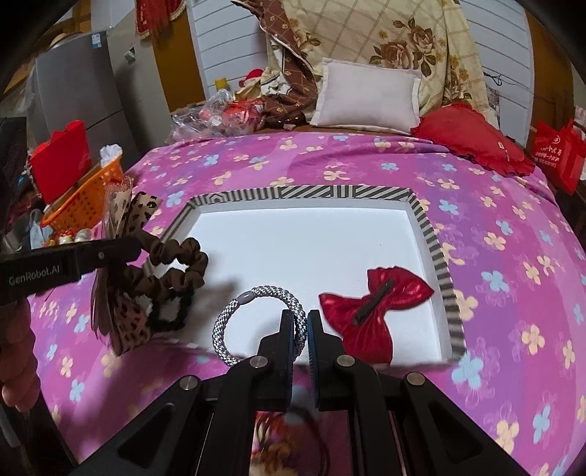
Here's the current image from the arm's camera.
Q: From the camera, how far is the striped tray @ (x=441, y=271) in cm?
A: About 18.3 cm.
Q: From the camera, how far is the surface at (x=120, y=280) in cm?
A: About 12.9 cm.
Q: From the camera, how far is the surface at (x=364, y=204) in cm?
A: About 29.6 cm.
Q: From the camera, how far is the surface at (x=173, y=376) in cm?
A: About 17.4 cm.
